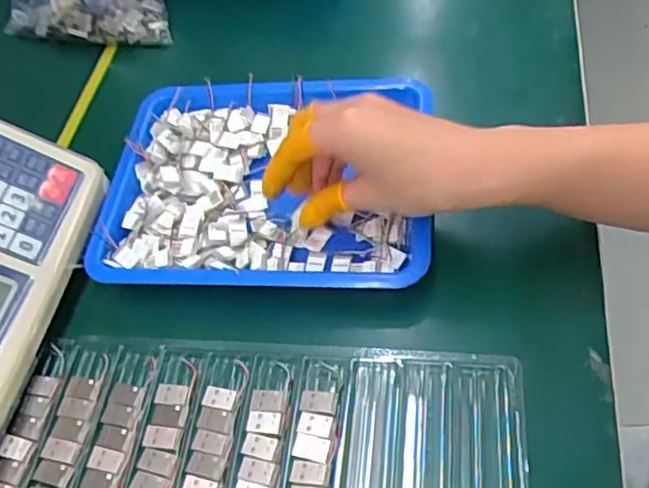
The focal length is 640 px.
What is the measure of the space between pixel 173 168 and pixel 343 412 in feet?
0.699

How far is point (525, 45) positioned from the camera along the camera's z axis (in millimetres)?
513

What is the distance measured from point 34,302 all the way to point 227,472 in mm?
156

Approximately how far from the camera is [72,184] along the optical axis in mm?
425

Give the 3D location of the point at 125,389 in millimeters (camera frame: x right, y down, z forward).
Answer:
(-115, 84, 370)

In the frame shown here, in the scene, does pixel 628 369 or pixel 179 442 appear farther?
pixel 628 369

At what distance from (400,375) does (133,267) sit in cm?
17.9

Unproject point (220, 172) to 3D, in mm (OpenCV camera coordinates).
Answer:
(-73, -50, 449)

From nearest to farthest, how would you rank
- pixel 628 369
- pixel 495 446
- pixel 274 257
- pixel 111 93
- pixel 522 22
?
1. pixel 495 446
2. pixel 274 257
3. pixel 522 22
4. pixel 111 93
5. pixel 628 369

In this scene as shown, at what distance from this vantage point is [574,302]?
0.372 meters

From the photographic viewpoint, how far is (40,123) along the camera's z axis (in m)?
0.630

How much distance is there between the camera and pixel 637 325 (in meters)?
1.085

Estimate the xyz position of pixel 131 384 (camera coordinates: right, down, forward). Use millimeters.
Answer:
(-112, 82, 372)

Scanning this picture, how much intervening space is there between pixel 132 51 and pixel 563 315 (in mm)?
425

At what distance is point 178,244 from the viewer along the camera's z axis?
1.344ft

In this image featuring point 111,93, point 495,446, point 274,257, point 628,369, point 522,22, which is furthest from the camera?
point 628,369

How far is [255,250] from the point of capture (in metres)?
0.406

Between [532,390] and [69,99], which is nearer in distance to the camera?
[532,390]

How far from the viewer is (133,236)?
1.378ft

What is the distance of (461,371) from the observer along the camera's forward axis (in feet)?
1.150

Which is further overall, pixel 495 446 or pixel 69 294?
pixel 69 294

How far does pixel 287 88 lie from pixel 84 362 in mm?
236

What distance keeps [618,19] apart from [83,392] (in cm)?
153.3
